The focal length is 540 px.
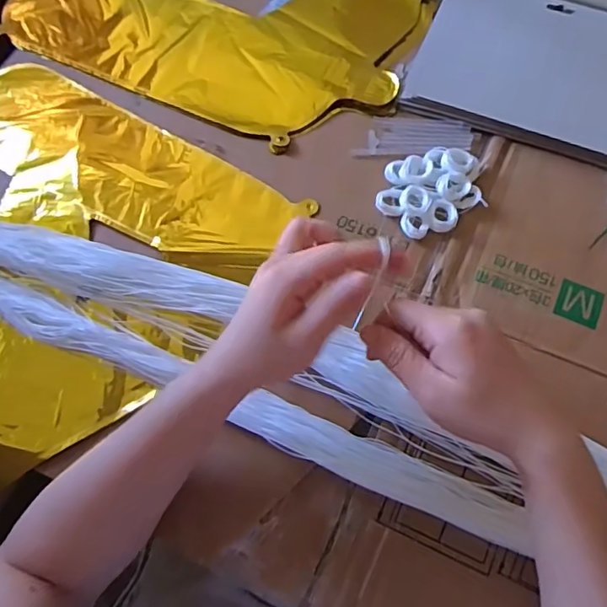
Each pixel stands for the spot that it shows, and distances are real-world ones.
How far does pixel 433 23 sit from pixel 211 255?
325 mm

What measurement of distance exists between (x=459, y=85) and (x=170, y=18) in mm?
306

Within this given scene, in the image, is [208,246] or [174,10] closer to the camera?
[208,246]

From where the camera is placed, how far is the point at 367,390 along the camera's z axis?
41.0 centimetres

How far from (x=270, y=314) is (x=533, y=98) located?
0.355 meters

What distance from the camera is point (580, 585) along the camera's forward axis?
29.5 cm

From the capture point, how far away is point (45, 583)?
13.54 inches

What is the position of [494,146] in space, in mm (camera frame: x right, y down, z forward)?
(172, -142, 488)

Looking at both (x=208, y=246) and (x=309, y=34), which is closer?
(x=208, y=246)

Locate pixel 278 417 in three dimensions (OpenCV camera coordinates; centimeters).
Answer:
(-1.9, 8.5, 40.4)

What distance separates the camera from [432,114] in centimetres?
50.1

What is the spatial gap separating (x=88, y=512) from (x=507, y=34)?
54.3 cm

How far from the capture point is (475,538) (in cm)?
38.3

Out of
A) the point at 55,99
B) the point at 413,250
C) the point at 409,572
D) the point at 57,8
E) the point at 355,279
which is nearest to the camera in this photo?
the point at 355,279

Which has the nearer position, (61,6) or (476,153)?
(476,153)

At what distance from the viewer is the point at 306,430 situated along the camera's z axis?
404 millimetres

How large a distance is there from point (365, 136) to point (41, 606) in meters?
0.442

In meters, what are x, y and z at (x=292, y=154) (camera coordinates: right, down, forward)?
(-0.010, -0.136, 0.496)

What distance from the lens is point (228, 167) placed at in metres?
0.483

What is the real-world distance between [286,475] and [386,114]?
33.7 cm

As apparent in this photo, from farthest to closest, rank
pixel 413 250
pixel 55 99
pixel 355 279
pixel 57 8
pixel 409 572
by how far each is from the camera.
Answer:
pixel 57 8, pixel 55 99, pixel 413 250, pixel 409 572, pixel 355 279

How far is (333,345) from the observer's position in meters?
0.409

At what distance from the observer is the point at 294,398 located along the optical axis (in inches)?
16.53
